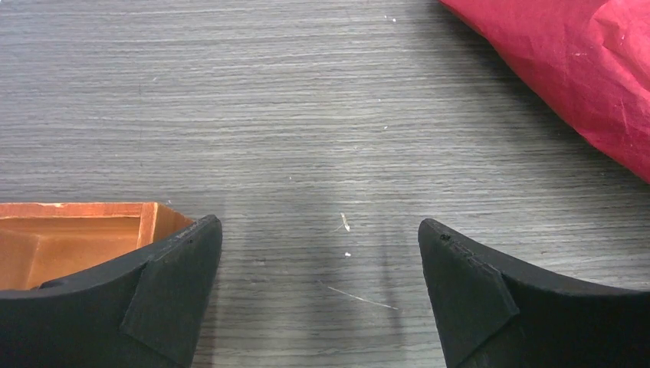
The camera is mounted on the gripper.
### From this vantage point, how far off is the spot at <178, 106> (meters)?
Around 0.209 meters.

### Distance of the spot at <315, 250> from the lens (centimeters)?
Around 17.8 centimeters.

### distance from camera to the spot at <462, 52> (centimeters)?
Around 21.7 centimeters.

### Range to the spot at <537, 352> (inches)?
Somewhere near 2.6 inches.

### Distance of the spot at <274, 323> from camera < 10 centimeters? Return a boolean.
False

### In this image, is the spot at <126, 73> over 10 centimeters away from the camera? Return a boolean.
True

